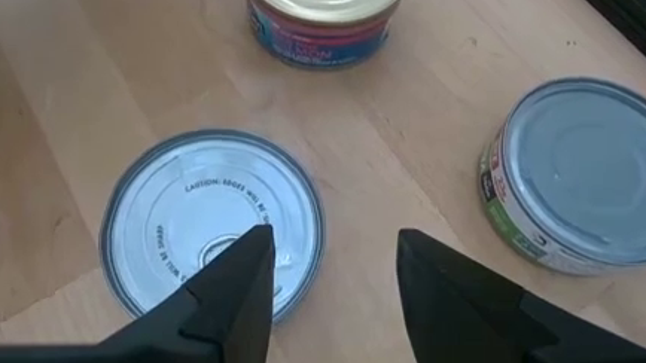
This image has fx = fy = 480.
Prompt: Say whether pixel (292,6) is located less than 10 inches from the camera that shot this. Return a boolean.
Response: true

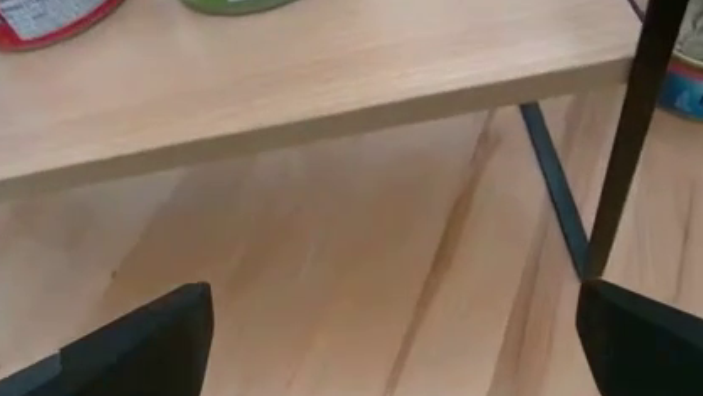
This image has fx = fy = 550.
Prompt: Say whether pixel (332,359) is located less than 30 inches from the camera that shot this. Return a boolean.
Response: true

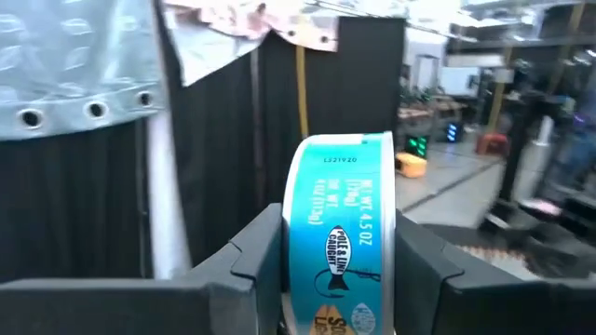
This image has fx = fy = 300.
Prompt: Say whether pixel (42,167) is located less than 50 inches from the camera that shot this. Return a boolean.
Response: true

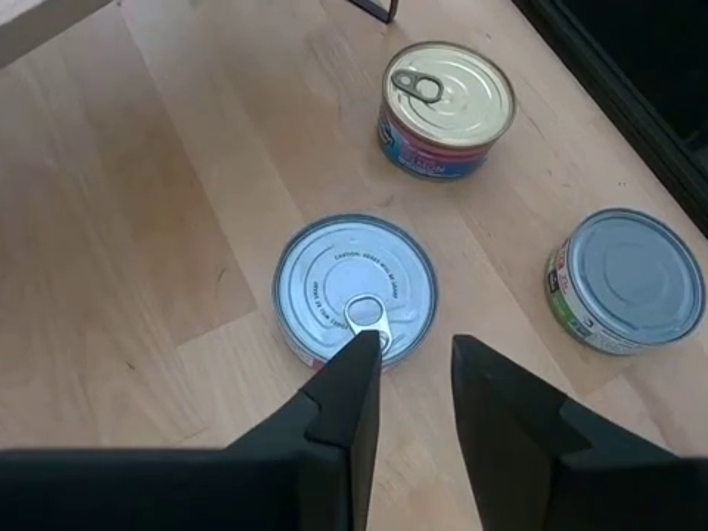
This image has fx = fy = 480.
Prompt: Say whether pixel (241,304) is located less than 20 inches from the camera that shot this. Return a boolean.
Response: true

